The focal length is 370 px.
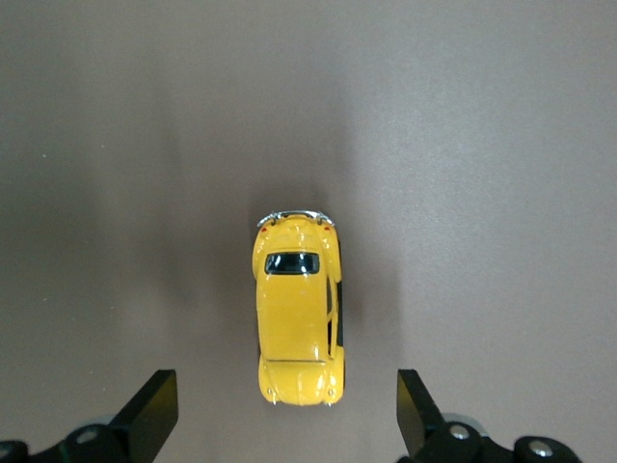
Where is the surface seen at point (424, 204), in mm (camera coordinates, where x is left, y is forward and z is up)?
(-60, 197, 16)

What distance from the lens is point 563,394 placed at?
20.8 centimetres

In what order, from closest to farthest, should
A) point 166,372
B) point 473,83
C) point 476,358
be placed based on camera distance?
1. point 166,372
2. point 473,83
3. point 476,358

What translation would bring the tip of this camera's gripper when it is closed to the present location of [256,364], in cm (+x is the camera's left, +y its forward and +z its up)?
(2.2, 5.8, -1.4)

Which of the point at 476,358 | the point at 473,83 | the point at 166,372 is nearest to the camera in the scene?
the point at 166,372

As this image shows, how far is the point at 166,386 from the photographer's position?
139 mm

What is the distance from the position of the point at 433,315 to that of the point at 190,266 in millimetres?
140

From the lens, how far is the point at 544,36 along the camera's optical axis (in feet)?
0.586

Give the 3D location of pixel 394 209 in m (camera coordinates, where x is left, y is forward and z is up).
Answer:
(-0.044, 0.199, 0.014)

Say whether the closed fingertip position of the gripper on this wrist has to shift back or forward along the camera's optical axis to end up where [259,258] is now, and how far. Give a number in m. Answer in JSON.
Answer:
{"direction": "forward", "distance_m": 0.021}

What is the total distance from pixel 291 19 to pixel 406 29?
0.058 m

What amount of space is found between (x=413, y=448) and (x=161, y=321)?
0.527 feet

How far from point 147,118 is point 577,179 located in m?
0.228

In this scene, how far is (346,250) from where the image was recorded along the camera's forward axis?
205 millimetres

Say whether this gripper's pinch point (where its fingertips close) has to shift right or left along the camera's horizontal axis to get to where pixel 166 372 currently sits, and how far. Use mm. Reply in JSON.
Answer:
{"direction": "left", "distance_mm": 46}

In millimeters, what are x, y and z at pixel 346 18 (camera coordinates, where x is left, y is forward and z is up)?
(-17, 185, 108)

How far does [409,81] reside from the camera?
18.8 centimetres

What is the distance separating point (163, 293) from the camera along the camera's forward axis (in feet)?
0.720

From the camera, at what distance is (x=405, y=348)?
0.212 meters

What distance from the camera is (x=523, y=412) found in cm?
21.2

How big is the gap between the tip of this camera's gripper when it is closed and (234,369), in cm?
7.2

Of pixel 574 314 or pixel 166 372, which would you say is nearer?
pixel 166 372

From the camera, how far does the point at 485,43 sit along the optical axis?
18.1 cm

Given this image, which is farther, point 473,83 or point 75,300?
point 75,300

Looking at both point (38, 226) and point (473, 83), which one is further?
point (38, 226)

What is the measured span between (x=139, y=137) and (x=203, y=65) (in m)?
0.053

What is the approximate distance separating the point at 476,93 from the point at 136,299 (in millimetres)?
220
